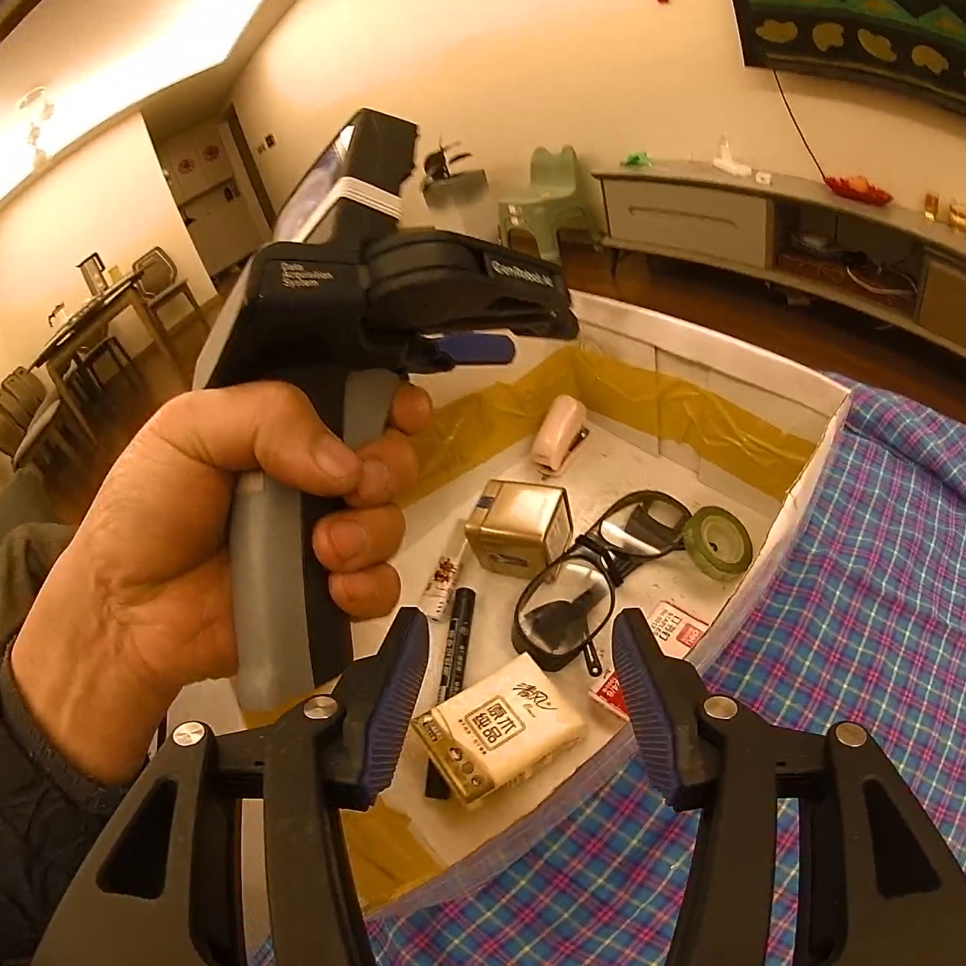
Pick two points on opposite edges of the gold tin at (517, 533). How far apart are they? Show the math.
True size ~ 6.0 cm
Edge pixels: (512, 576), (525, 482)
Size in pixels = sqrt((525 - 512)**2 + (576 - 482)**2) = 95 px
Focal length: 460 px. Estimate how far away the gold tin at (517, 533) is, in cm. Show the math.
Distance from the camera = focal length * true size / size in pixels = 460 * 6.0 / 95 = 29.1 cm
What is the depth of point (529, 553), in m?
0.27
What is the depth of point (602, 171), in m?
1.30
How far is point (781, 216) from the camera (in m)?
1.05
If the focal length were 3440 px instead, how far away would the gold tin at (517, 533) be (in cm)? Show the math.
Distance from the camera = focal length * true size / size in pixels = 3440 * 6.0 / 95 = 217.3 cm
